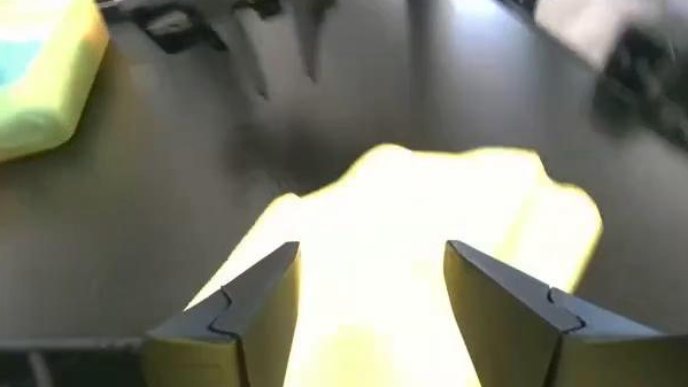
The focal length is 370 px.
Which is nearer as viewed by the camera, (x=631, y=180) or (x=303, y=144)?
(x=631, y=180)

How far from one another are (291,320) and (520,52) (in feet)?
1.105

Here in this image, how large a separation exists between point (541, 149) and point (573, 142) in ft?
0.075

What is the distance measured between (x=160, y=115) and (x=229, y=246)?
0.594 feet

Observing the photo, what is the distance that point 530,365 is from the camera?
6.7 cm

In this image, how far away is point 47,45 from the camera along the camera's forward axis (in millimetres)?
352

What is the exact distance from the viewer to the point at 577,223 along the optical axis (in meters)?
0.200

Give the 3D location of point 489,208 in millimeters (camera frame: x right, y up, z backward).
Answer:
(79, -8, -203)

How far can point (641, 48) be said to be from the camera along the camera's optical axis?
25.0 centimetres

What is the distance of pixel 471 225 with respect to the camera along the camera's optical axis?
199 mm

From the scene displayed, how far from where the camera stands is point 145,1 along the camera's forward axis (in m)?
0.254

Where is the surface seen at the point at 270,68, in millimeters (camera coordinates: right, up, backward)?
(-74, 126, -373)

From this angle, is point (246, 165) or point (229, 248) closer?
point (229, 248)

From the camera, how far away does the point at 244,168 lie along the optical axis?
11.18 inches

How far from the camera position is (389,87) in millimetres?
325

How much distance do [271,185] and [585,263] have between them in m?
0.199

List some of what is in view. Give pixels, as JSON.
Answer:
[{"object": "cloth", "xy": [431, 215]}]

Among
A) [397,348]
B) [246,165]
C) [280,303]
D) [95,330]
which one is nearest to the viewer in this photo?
[280,303]
